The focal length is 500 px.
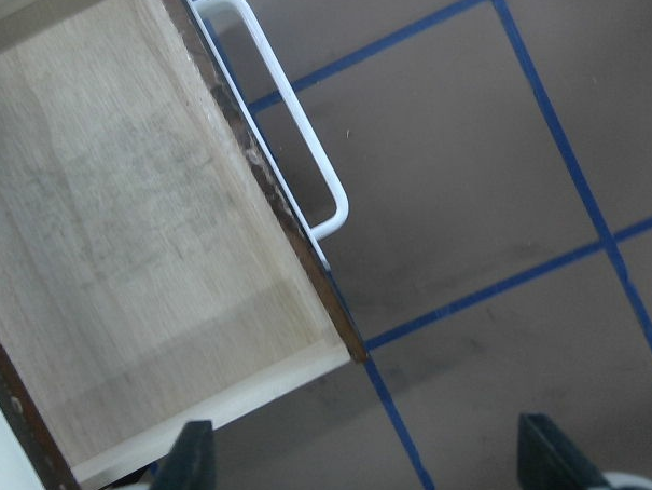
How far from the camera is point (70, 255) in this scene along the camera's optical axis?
0.34m

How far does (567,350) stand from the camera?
0.45 m

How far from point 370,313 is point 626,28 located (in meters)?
0.33

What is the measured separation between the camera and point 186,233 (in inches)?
13.48

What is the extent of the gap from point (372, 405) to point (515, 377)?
13.4 centimetres

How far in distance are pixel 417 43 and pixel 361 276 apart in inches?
8.41

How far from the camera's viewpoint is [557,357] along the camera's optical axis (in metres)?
0.45

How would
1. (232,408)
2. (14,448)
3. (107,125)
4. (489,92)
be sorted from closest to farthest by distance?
(14,448) < (232,408) < (107,125) < (489,92)

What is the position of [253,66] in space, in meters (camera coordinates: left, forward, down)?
(0.066, 0.454, -0.163)

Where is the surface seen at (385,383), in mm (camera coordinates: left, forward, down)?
(-55, 465, 129)

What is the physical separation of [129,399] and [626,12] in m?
0.51

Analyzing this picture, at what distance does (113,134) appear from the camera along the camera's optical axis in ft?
1.12

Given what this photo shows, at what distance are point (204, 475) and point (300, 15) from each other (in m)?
0.41

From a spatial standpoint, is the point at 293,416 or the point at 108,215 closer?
the point at 108,215

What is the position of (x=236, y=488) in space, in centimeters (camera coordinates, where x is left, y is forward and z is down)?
(8.7, 48.7, 23.7)

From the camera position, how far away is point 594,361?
1.464 feet

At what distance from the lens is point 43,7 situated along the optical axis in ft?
1.10

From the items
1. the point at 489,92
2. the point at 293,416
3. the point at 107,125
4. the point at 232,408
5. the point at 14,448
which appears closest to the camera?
the point at 14,448

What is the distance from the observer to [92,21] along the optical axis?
0.34 meters

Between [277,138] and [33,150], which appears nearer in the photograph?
[33,150]

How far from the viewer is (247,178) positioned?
298 mm

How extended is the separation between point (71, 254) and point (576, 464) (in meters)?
0.33
